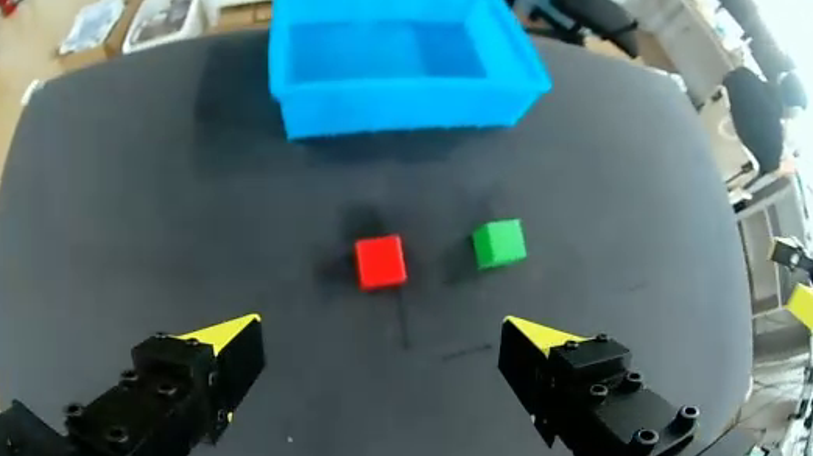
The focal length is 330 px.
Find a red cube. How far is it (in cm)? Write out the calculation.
Pixel: (379, 254)
Edges: (376, 239), (384, 286)
Apparent size = √((384 − 376)² + (286 − 239)²) = 48 px
Real size ≈ 3.2 cm
Distance = focal length × real size / apparent size = 330 × 3.2 / 48 = 22.0 cm
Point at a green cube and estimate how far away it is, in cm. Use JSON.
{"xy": [497, 240], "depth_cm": 23.4}
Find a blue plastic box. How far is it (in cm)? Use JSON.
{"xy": [379, 49], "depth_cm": 32.0}
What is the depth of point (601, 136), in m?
0.33
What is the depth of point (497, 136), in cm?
30.4
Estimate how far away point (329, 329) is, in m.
0.22
